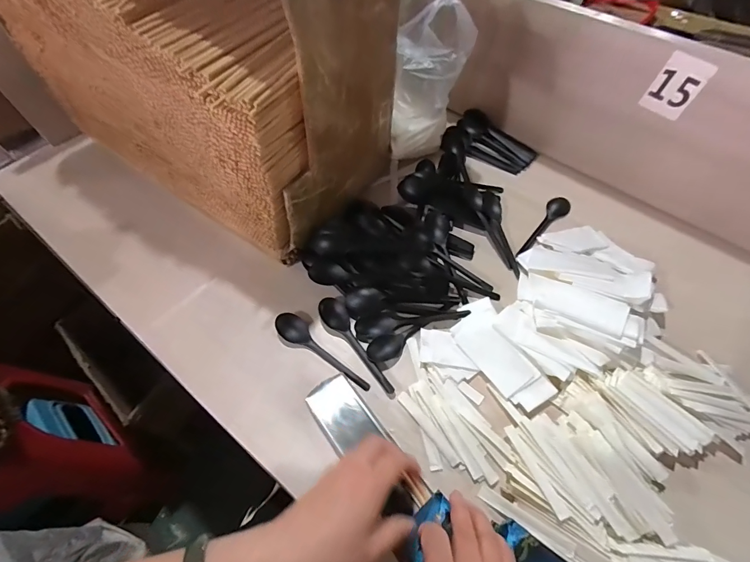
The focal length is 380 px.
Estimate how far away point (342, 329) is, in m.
0.46
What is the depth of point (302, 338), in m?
0.46
